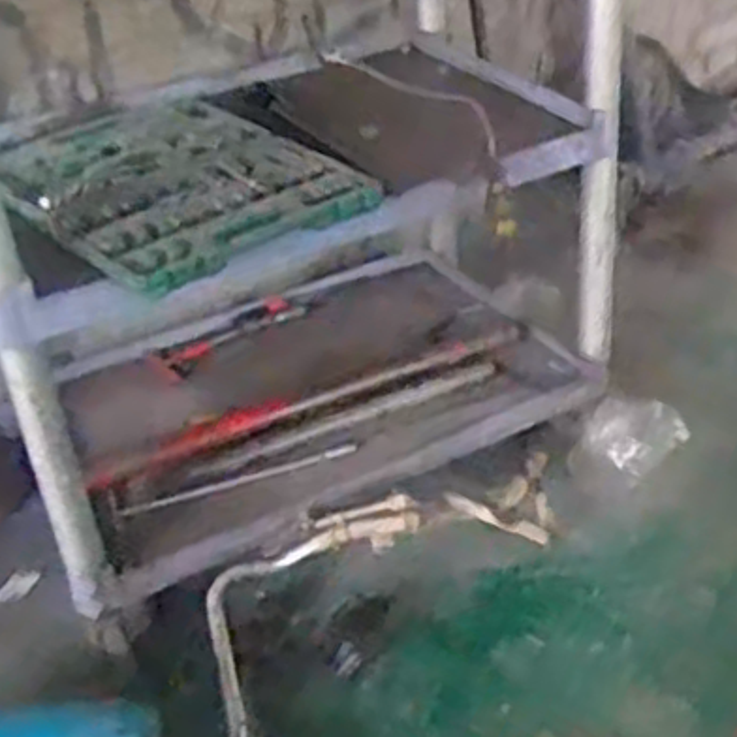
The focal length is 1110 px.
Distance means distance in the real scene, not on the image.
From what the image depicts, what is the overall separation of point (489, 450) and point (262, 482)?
28.5 cm

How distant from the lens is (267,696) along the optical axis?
109.1 cm

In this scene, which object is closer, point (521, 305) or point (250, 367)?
point (250, 367)

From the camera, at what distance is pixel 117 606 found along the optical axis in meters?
1.159

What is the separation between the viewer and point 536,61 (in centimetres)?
193.5

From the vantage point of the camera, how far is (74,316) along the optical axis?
0.976m

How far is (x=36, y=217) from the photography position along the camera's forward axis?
3.534ft

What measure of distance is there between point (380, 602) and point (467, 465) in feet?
0.723

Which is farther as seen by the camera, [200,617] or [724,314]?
[724,314]

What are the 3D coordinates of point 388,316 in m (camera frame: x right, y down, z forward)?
(0.031, -0.076, 1.623)

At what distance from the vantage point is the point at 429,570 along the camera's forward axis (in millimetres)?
1202

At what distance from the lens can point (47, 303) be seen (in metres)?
0.968

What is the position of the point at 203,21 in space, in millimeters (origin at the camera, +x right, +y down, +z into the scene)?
(-217, -462, 1487)

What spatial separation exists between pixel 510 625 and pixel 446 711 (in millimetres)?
136

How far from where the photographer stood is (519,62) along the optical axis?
191.8 cm

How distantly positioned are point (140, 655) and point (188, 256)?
1.367ft

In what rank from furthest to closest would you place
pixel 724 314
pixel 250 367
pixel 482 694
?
pixel 724 314
pixel 250 367
pixel 482 694

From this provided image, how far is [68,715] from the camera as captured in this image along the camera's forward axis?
3.446ft

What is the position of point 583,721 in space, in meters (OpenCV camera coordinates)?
(0.215, 0.350, 1.098)

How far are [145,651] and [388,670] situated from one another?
24.4cm

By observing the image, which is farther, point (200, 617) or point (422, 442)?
point (422, 442)

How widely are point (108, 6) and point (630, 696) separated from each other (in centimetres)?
101.6

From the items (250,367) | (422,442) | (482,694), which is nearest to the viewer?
(482,694)
